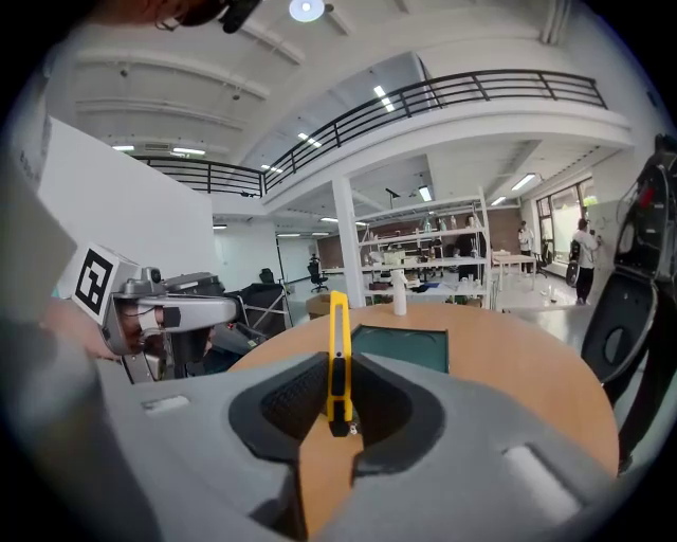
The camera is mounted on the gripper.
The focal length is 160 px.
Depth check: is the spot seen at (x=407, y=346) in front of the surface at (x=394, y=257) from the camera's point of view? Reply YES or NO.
YES.

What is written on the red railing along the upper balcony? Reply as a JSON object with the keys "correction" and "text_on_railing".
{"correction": "The balcony railing is black, not red.", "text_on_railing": null}

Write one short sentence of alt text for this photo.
A fisheye view of a gripper in a bright, high-ceilinged workspace with shelves, a balcony and people in the background.

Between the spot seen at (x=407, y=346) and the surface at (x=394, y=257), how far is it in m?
They're about 2.2 meters apart.

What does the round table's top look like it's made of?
The round tabletop looks like it is made of wood or a wood-look laminate.

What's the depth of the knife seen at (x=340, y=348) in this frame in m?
0.1 meters from the camera.

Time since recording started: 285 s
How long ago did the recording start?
The recording started 285 seconds ago.

